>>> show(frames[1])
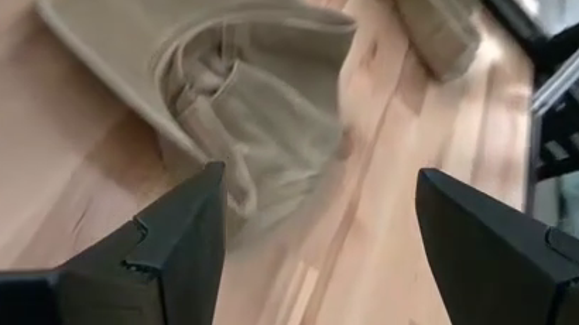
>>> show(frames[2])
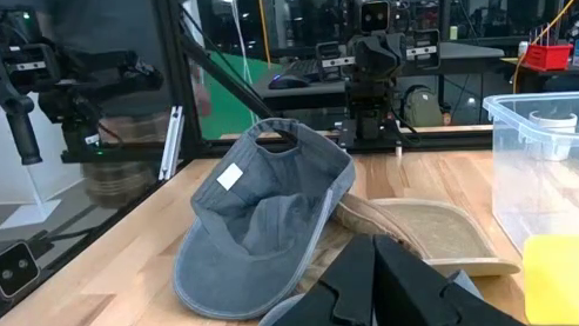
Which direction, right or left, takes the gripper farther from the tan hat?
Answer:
left
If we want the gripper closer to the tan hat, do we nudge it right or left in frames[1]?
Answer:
left
